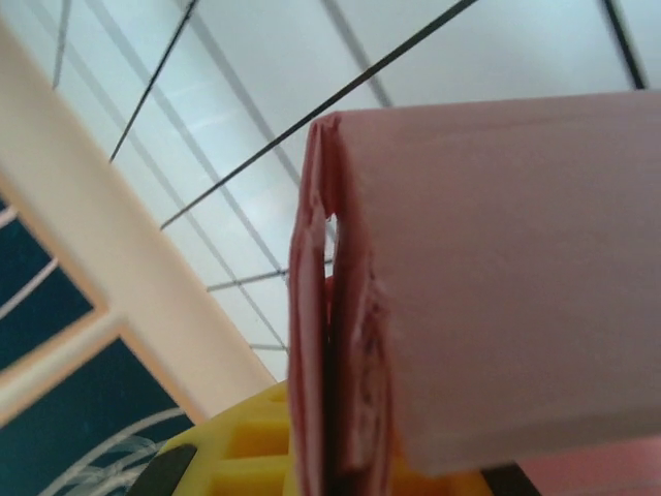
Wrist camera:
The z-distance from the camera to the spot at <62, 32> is 38.7 cm.
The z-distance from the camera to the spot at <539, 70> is 16.2 cm.
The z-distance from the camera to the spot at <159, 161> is 41.5 cm.
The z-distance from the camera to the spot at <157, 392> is 52.9 cm.
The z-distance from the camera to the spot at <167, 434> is 52.9 cm.
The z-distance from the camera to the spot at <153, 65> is 32.5 cm.
